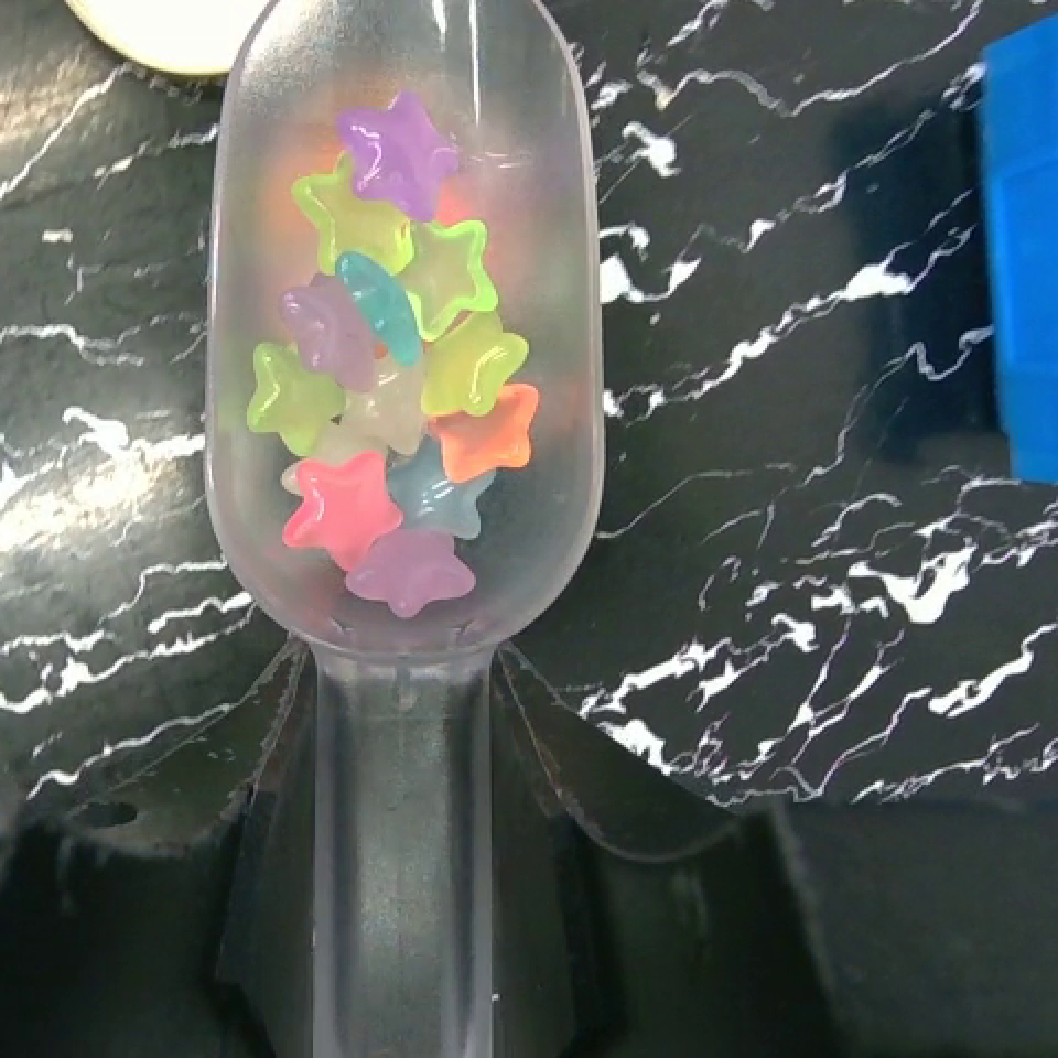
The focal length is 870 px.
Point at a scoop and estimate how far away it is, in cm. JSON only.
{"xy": [325, 76], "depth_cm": 12.4}
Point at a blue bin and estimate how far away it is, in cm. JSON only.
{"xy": [1045, 115], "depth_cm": 27.7}
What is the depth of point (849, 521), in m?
0.337
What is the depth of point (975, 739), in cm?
36.7
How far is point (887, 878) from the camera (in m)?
0.032
